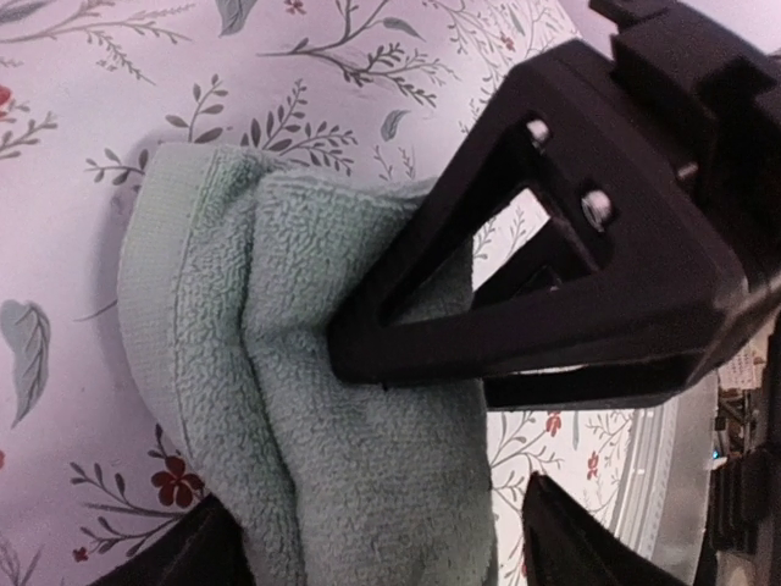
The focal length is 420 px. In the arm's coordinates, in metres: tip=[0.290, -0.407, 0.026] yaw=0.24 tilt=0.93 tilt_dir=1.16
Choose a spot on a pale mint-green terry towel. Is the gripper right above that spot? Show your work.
Pale mint-green terry towel: at (350, 485)
Where the gripper would land: (388, 497)
Offset right in the picture ≈ -0.019 m
Offset up in the picture ≈ 0.008 m
Picture right, in the arm's axes = (cos(yaw), sin(yaw)) = (cos(0.24), sin(0.24)) = (0.971, 0.238)
Picture up, in the arm's axes = (-sin(yaw), cos(yaw)) = (-0.238, 0.971)
Move = offset right · picture right + offset up · picture up = -0.019 · (0.971, 0.238) + 0.008 · (-0.238, 0.971) = (-0.020, 0.003) m
New position = tip + move = (0.290, -0.407) + (-0.020, 0.003) = (0.270, -0.404) m
Distance to move = √((-0.020)² + 0.003²) = 0.02022 m
Lined up (within 0.02 m)? 0.02022 ≥ 0.02, so no
